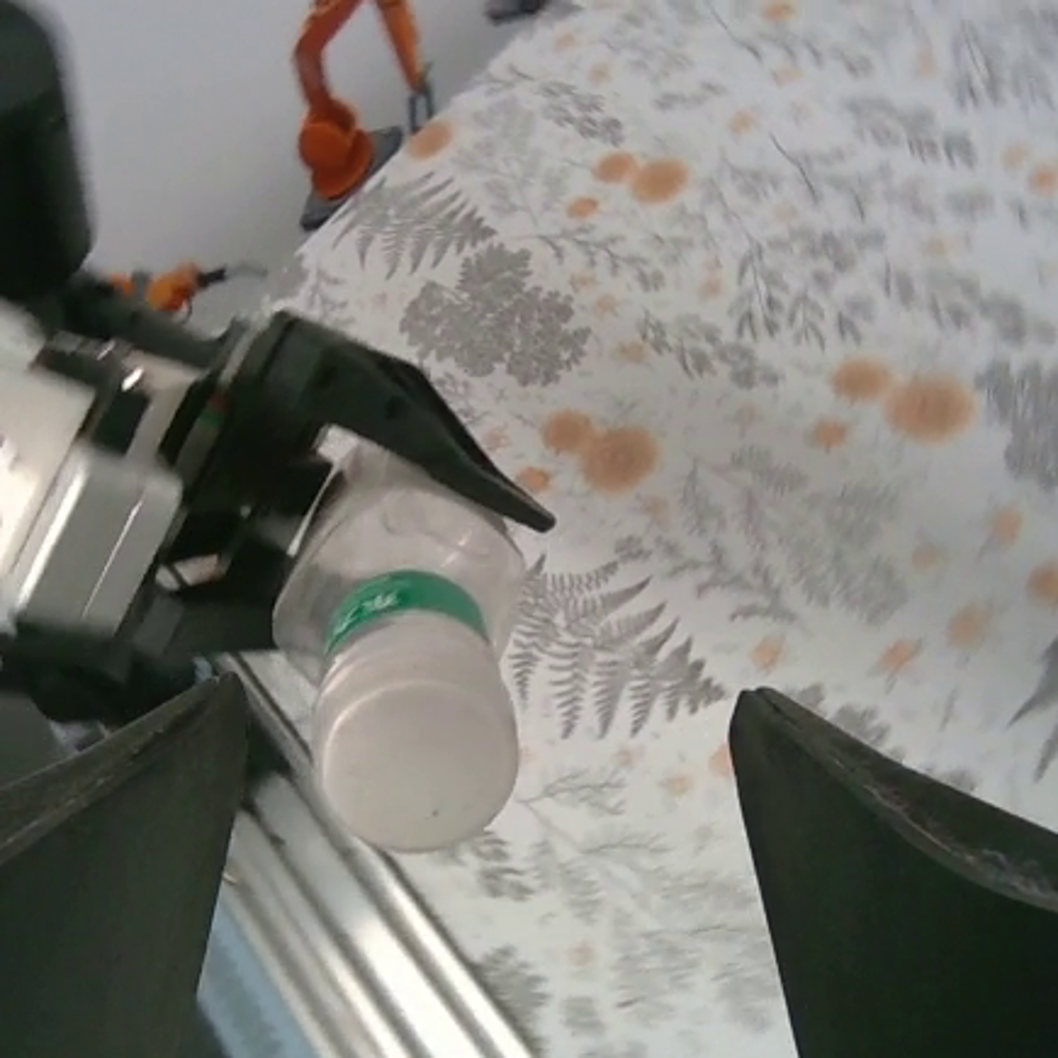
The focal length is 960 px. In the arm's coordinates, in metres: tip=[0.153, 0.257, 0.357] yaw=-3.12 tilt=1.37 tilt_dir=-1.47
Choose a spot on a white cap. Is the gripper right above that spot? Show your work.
White cap: at (421, 750)
Spot straight below the gripper: (772, 952)
Offset right in the picture: about -0.024 m
Offset up in the picture: about 0.003 m
Picture right, in the arm's axes = (cos(yaw), sin(yaw)) = (cos(-3.12), sin(-3.12)) = (-1.000, -0.022)
Picture up, in the arm's axes = (-sin(yaw), cos(yaw)) = (0.022, -1.000)
Move = offset right * picture right + offset up * picture up = -0.024 * (-1.000, -0.022) + 0.003 * (0.022, -1.000) = (0.024, -0.002) m
Goal = tip + move = (0.153, 0.257) + (0.024, -0.002) = (0.177, 0.255) m
Distance to move = sqrt(0.024^2 + (-0.002)^2) = 0.024 m
Lined up (within 0.02 m)? 0.024 >= 0.02, so no
